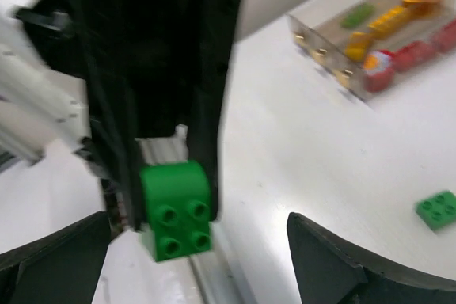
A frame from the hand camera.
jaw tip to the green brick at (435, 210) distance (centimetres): 34.2
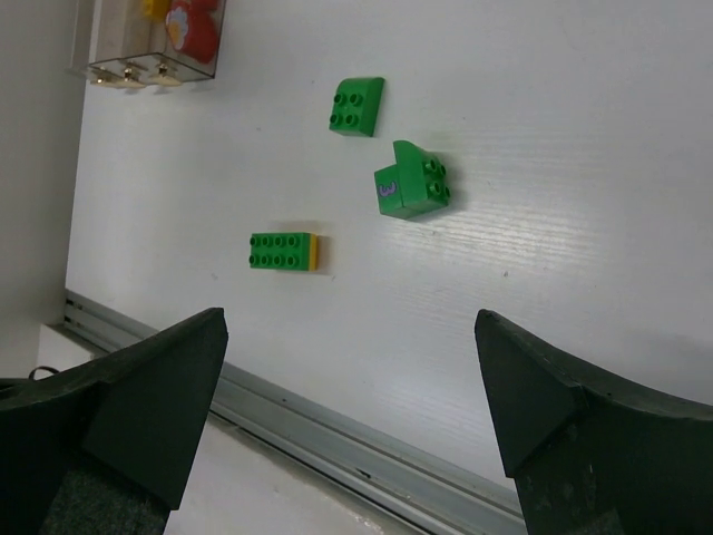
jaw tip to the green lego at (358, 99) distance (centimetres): 23.3
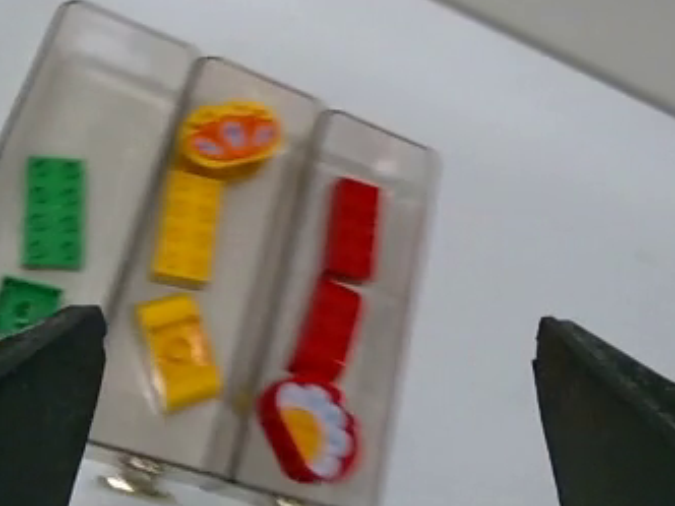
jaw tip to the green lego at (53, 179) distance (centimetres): 33.3
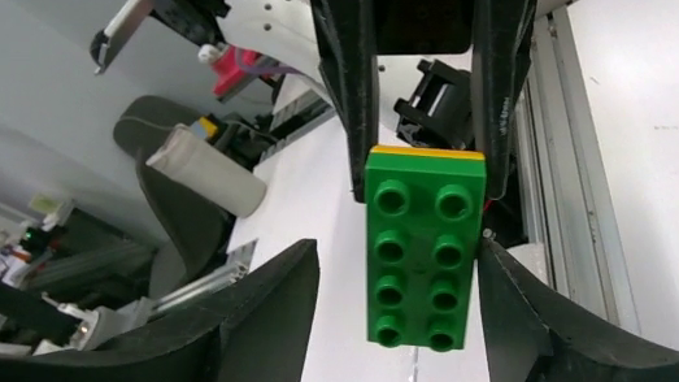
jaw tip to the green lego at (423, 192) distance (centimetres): 2.8
